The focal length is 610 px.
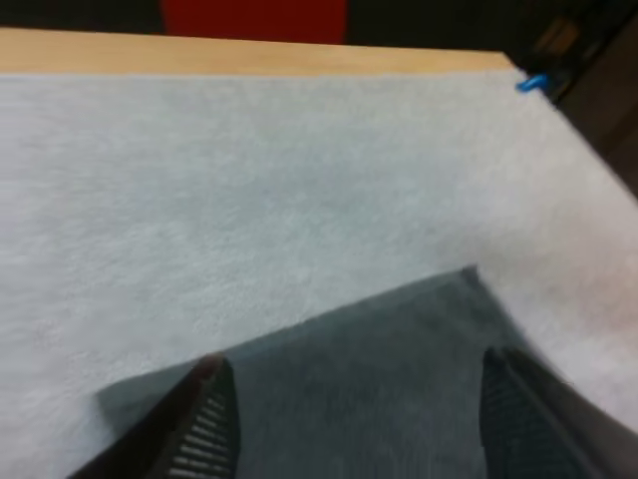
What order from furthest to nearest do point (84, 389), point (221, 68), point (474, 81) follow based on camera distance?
point (474, 81) > point (221, 68) > point (84, 389)

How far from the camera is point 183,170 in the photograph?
0.42 metres

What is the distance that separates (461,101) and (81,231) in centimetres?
42.4

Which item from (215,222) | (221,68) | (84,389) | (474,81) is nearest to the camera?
(84,389)

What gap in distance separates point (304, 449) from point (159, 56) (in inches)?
13.29

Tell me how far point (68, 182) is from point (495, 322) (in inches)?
11.94

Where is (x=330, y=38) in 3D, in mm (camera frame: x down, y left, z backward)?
(-323, 2, -930)

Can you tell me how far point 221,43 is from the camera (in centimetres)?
54.5

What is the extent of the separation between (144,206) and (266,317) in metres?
0.11

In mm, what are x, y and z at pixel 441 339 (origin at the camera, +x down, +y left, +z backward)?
(60, -73, -410)

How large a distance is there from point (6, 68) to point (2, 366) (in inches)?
9.08

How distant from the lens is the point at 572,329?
46.6 cm

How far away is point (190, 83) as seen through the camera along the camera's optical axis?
0.49m

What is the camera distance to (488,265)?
48.0 centimetres

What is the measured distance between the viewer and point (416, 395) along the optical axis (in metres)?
0.37

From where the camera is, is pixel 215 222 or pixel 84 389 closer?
pixel 84 389

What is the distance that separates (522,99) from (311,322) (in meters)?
0.45

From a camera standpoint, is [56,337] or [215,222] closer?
[56,337]

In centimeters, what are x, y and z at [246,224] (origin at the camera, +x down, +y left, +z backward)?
(-1.8, 5.8, -41.3)

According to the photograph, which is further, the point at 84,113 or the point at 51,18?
the point at 51,18

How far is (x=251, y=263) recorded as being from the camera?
0.39 metres

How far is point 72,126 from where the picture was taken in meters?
0.41

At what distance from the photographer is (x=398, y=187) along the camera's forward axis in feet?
1.65
